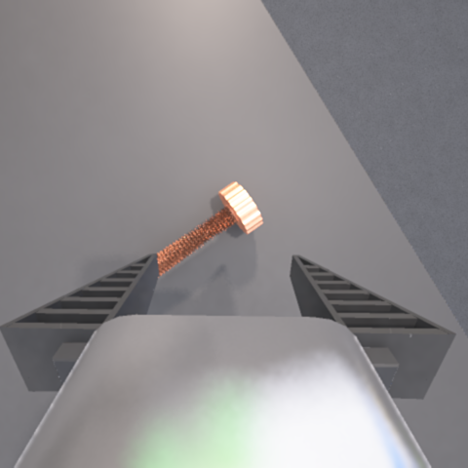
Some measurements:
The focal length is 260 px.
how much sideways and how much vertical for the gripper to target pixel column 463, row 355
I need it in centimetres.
right: 22.0 / down: 13.8
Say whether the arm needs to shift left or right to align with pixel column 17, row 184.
left
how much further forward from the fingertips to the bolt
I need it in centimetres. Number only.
7.1
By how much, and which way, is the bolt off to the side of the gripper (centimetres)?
left: 0.8
